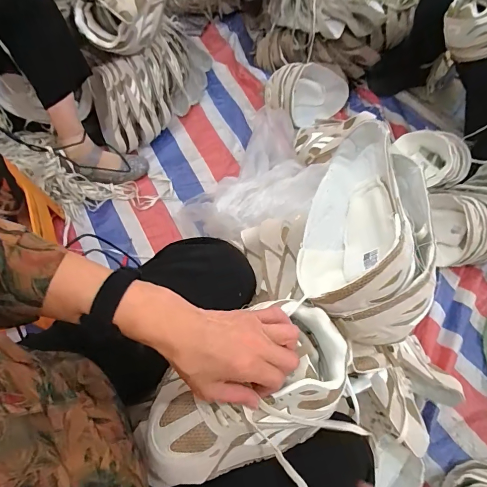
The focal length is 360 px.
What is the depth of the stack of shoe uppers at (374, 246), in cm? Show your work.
Edge pixels: (364, 121), (373, 345)
True size ≈ 27.0 cm
Size in pixels = √((373 - 364)² + (345 - 121)²) = 224 px
Depth = focal length × true size / size in pixels = 360 × 27.0 / 224 = 43.4 cm
